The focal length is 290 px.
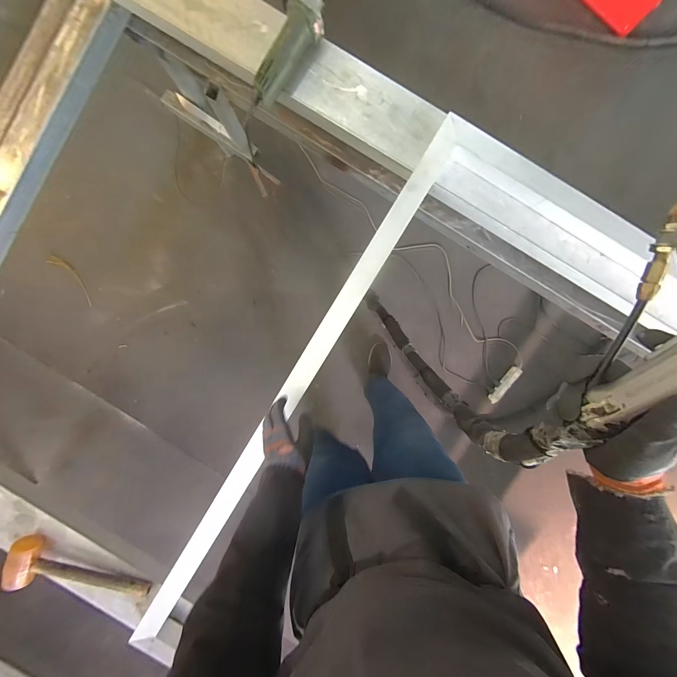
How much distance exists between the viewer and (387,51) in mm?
1282

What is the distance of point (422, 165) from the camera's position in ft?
2.076

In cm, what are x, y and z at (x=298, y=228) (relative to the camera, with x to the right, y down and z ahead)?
(-17.2, -46.9, 124.9)

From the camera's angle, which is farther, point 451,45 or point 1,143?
point 451,45

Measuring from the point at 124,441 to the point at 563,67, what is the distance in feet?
8.144

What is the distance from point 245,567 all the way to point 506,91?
1.841 metres

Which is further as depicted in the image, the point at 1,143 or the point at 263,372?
the point at 263,372

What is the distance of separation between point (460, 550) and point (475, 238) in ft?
2.380

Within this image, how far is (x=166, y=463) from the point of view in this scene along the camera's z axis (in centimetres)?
134.1

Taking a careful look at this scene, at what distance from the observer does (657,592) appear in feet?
0.925

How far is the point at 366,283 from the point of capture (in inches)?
25.89

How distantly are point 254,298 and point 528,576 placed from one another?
183.7cm

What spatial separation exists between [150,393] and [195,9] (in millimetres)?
1342

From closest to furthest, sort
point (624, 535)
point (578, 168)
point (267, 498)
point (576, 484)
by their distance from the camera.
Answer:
point (624, 535), point (576, 484), point (267, 498), point (578, 168)

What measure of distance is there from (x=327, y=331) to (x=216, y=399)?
0.935 metres

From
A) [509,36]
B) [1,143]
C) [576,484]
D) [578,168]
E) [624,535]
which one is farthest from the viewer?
[578,168]

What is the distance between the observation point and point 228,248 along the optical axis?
1351mm

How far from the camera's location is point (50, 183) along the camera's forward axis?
1220 mm

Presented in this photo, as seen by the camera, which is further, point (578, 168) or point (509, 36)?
point (578, 168)

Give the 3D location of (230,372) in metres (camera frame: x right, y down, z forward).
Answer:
(-0.508, 0.157, 1.374)

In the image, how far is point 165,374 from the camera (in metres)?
1.373

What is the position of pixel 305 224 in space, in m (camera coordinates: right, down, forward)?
(-0.142, -0.492, 1.271)

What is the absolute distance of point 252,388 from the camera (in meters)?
1.355
